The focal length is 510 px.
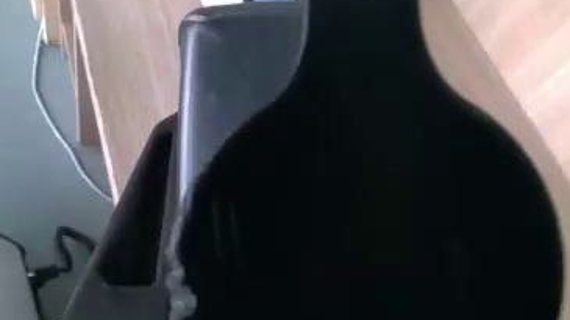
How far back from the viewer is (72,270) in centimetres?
106.6

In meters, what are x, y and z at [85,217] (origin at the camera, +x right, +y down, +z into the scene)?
(-0.466, 0.135, 1.142)

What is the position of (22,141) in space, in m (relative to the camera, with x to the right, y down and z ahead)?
(-0.646, -0.047, 1.184)

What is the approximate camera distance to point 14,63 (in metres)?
1.290

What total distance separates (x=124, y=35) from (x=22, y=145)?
0.824 m

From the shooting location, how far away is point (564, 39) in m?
0.583

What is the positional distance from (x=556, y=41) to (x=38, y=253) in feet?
3.346

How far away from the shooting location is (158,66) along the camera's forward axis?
1.660 feet

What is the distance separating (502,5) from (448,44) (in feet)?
0.240

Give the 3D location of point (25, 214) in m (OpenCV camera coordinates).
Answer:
(-0.590, 0.125, 1.097)

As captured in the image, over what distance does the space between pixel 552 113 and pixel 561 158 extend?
5.2cm

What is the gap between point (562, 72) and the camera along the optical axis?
59.1 centimetres

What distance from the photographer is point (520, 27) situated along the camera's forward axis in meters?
0.628

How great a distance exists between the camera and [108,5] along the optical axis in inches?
20.79

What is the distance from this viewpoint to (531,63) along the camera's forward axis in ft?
2.044

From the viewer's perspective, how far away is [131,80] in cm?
48.7

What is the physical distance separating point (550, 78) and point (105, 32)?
1.617 ft
